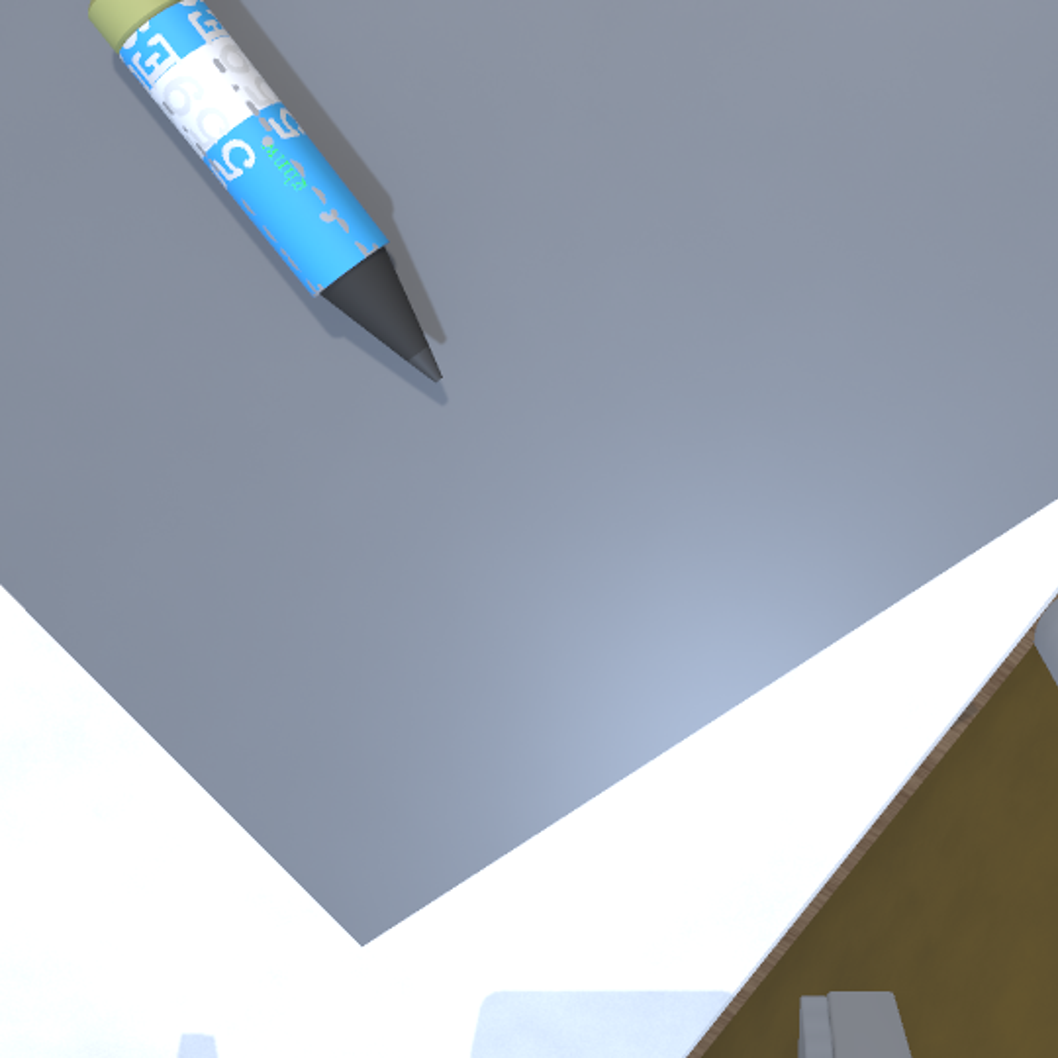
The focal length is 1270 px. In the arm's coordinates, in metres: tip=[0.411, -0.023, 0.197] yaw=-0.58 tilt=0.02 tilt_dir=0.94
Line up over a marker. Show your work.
Marker: at (265, 163)
Going straight down, the gripper lands at: (509, 423)
Error right in the picture ~ -0.040 m
Error up in the picture ~ 0.055 m
Picture right, in the arm's axes = (cos(yaw), sin(yaw)) = (cos(-0.58), sin(-0.58)) = (0.836, -0.548)
Picture up, in the arm's axes = (-sin(yaw), cos(yaw)) = (0.548, 0.836)
Move = error right * picture right + error up * picture up = -0.040 * (0.836, -0.548) + 0.055 * (0.548, 0.836) = (-0.003, 0.068) m
New position = tip + move = (0.411, -0.023) + (-0.003, 0.068) = (0.408, 0.045) m
Length of the move = sqrt((-0.003)**2 + 0.068**2) = 0.068 m
Lined up already (within 0.02 m)? 0.068 >= 0.02, so no
